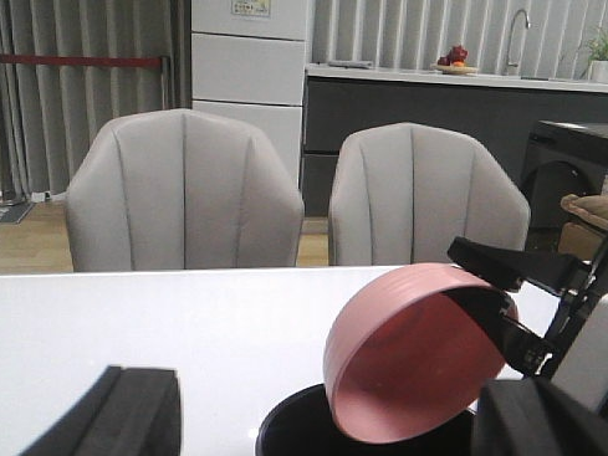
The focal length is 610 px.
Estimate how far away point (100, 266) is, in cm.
122.9
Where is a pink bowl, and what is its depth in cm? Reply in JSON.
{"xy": [409, 353], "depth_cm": 41.9}
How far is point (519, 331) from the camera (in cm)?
33.0
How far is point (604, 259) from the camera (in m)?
0.323
